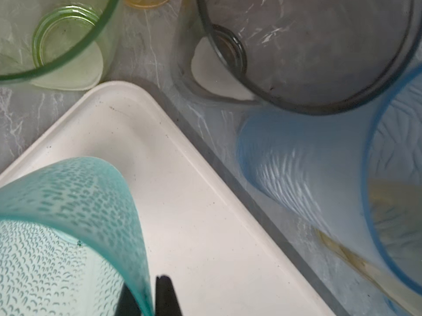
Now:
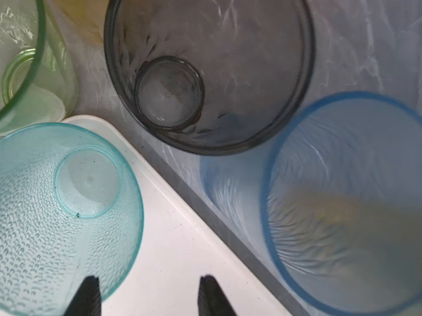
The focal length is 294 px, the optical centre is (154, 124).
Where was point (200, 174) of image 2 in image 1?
[237, 151]
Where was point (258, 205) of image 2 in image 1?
[357, 172]
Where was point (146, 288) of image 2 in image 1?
[175, 266]
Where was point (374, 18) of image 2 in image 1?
out of view
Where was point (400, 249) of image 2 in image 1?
out of view
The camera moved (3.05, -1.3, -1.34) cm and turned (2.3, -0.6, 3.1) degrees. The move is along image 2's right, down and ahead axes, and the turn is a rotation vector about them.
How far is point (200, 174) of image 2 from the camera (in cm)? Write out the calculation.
Match in image 1: (237, 151)
Lens distortion: small
Without the rotation = (237, 151) rotated by (-2.3, 0.6, -3.1) degrees = (242, 158)
Disparity in x = 242 − 200 = 42 px
Pixels from centre = 242 − 154 = 88 px
Depth = (focal length × move right − pixels from centre × move ahead) / disparity = (294 × 3.05 − 88 × (-1.34)) / 42 = (896.7 − (-117.92)) / 42 = 1014.62 / 42 = 24.2 cm
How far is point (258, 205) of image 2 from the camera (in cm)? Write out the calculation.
Match in image 1: (357, 172)
Lens distortion: small, but non-square pixels can throw off triangulation
Depth by eye ≈ 11.2 cm
